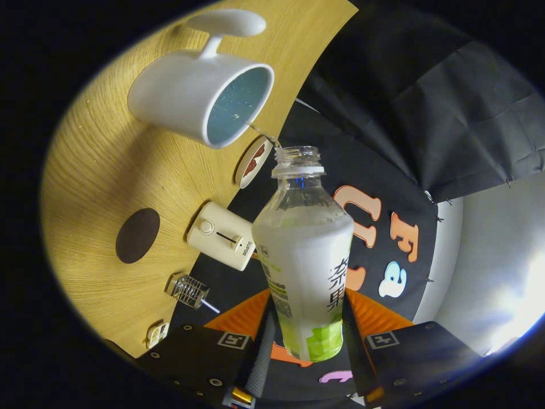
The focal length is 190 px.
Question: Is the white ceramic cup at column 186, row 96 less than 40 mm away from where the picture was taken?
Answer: No.

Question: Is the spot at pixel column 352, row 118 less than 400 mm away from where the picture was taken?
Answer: No.

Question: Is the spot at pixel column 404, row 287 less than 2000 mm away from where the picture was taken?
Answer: Yes.

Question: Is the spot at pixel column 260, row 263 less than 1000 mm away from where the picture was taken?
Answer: Yes.

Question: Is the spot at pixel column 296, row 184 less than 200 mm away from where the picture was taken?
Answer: Yes.

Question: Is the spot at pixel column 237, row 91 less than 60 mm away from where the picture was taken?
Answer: No.

